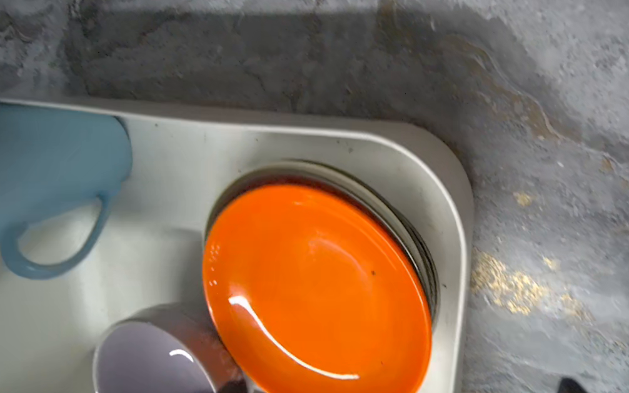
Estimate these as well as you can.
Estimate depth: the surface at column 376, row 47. Roughly 24.4 cm from the viewpoint.
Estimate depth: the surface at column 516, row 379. Roughly 25.6 cm from the viewpoint.
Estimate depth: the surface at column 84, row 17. Roughly 35.4 cm from the viewpoint.
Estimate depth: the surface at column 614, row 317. Roughly 21.5 cm from the viewpoint.
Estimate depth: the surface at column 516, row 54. Roughly 20.5 cm from the viewpoint.
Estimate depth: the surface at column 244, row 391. Roughly 10.0 cm from the viewpoint.
